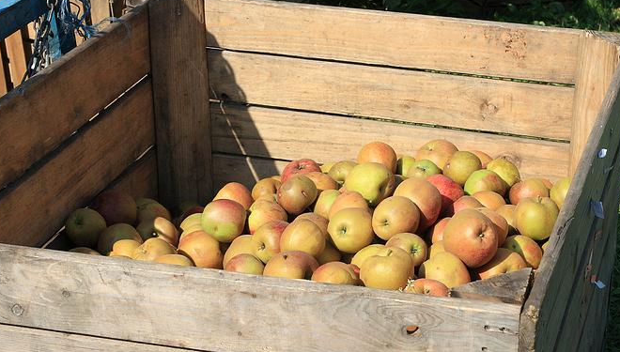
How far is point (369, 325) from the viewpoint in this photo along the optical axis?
168 centimetres

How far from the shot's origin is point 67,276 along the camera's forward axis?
179cm

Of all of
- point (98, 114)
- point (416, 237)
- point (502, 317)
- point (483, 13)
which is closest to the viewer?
point (502, 317)

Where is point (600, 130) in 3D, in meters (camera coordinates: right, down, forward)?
(0.76, -0.12, 2.32)

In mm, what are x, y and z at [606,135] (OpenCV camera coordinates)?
(798, -109, 2393)

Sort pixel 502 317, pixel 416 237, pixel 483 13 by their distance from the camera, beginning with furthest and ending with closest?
pixel 483 13, pixel 416 237, pixel 502 317

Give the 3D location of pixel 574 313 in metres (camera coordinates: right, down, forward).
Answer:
(0.67, 0.35, 2.24)

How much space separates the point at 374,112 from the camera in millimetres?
3338

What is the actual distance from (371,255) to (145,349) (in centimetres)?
92

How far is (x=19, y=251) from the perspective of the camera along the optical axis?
71.5 inches

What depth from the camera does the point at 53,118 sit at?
8.95 ft

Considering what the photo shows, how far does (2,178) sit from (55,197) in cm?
31

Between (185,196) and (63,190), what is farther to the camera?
(185,196)

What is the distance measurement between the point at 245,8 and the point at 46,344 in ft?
5.87

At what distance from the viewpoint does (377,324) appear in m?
1.67

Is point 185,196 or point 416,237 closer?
point 416,237

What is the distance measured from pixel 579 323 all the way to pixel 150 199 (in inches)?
65.3

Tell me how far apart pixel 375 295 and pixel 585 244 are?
2.82ft

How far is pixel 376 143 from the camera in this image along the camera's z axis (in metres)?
3.22

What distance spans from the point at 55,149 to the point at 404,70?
49.9 inches

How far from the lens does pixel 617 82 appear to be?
261 centimetres

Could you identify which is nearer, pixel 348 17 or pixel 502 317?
pixel 502 317

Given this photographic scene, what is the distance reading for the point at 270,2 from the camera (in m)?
3.30
